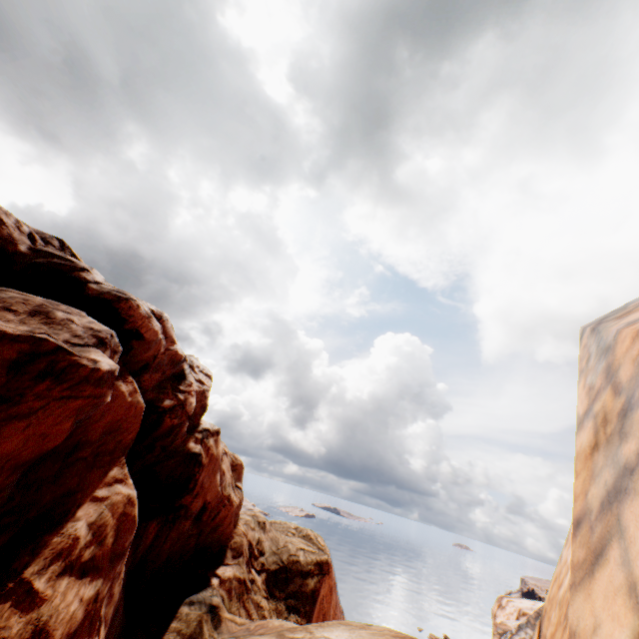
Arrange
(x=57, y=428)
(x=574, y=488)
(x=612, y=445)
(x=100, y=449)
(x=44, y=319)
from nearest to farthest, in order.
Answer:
(x=612, y=445), (x=574, y=488), (x=57, y=428), (x=44, y=319), (x=100, y=449)

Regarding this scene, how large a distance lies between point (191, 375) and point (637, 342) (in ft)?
54.6

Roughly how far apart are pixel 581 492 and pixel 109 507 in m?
10.7

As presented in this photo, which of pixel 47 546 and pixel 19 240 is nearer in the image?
pixel 47 546

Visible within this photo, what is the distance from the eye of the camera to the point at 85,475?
8.77 m

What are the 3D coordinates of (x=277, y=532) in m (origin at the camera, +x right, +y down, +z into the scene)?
(-3.03, 15.24, 22.84)

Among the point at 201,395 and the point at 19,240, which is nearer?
the point at 19,240

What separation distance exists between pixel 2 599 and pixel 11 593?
0.15 metres

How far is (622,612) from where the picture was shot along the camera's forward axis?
7.07 ft

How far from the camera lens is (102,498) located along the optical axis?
876 centimetres

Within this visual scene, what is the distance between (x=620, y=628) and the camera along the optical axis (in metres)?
2.12

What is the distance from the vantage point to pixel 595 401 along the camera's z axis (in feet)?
12.6

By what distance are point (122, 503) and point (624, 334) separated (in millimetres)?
11972

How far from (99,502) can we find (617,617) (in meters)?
10.6

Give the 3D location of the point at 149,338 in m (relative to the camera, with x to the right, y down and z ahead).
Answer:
(-6.18, 0.71, 11.59)

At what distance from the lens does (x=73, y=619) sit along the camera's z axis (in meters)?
6.82

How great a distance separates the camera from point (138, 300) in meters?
11.7

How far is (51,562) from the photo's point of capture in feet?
22.3

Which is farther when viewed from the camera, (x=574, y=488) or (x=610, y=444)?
(x=574, y=488)

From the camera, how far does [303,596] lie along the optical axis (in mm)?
17984

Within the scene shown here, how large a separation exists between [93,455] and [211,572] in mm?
9750

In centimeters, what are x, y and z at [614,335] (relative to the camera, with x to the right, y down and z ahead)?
(357, 20, 387)

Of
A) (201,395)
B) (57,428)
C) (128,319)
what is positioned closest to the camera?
(57,428)
